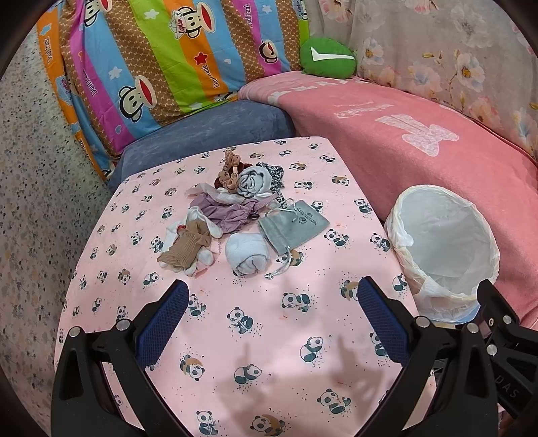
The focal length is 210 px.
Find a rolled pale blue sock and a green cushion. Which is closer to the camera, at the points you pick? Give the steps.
Rolled pale blue sock: pixel (247, 253), depth ≈ 25.3 cm
Green cushion: pixel (328, 56), depth ≈ 90.2 cm
Depths: 25.3 < 90.2
Closer to the camera: rolled pale blue sock
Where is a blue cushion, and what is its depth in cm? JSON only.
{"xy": [208, 127], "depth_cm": 73.0}
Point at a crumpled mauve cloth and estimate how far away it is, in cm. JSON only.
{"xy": [225, 211], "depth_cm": 31.8}
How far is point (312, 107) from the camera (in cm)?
61.1
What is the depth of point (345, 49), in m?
0.880
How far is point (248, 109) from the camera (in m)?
0.819
